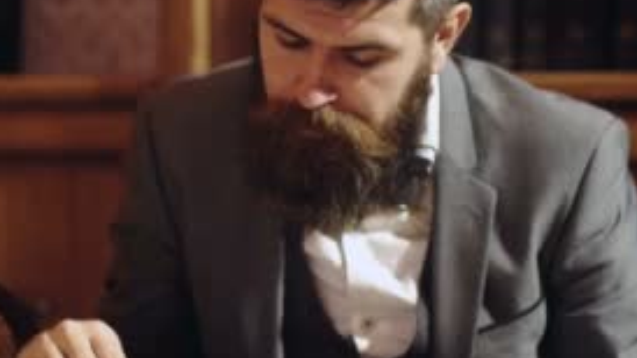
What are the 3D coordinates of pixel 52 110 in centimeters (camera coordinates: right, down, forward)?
(-39, -10, 288)

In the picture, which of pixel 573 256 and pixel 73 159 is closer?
pixel 573 256

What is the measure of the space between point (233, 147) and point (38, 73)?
40.1 inches

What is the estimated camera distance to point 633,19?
2.62 metres

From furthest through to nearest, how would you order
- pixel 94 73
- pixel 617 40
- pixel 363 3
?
1. pixel 94 73
2. pixel 617 40
3. pixel 363 3

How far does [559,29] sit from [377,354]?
65cm

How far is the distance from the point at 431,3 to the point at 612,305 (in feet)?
1.26

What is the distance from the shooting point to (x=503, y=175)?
222 cm

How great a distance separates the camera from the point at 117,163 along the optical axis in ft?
9.50

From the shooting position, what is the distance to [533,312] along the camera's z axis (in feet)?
7.19

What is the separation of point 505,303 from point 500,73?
303 mm

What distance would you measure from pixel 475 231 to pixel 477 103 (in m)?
0.19

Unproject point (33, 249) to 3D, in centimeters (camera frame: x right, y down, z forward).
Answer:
(-43, 11, 296)

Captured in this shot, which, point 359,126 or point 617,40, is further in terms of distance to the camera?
point 617,40

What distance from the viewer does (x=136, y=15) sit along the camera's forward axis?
10.5 ft

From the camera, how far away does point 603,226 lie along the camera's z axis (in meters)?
2.21

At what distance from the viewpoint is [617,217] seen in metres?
2.23

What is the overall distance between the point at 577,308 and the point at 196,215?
443 mm

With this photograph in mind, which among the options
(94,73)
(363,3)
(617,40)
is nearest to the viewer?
(363,3)

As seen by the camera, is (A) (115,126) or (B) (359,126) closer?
(B) (359,126)

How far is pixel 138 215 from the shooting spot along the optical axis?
2309mm

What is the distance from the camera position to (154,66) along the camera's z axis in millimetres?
3206

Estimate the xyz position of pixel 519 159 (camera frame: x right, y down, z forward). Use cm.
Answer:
(23, -2, 222)
